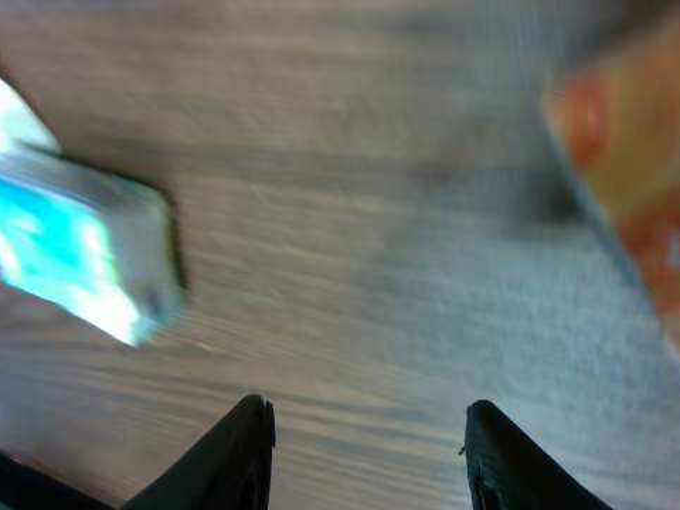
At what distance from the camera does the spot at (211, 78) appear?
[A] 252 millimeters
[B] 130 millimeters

[B]

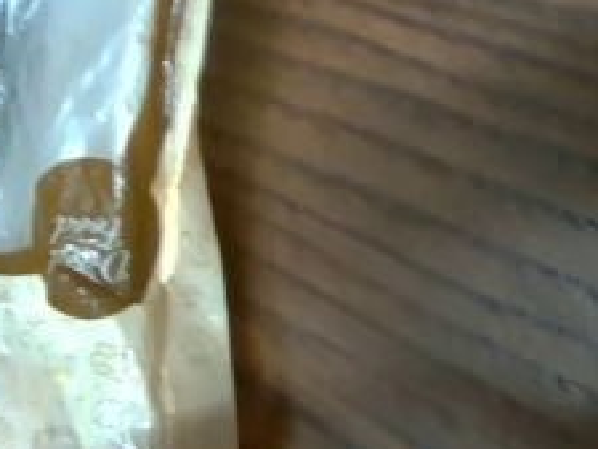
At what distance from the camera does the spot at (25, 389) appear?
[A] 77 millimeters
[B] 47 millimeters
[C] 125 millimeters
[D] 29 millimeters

[C]

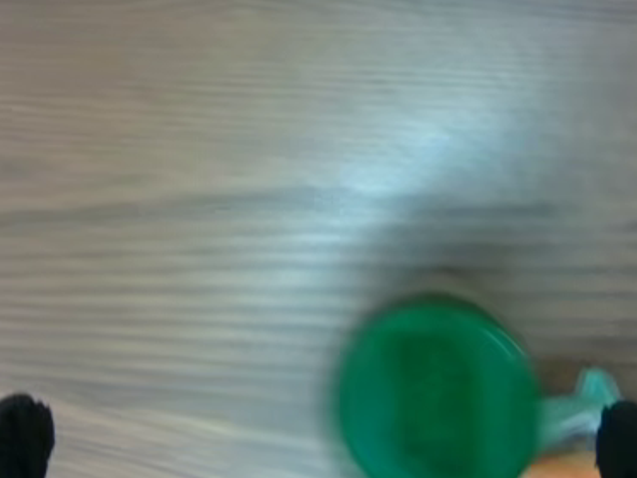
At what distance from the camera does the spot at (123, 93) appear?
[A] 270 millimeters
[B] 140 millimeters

[A]

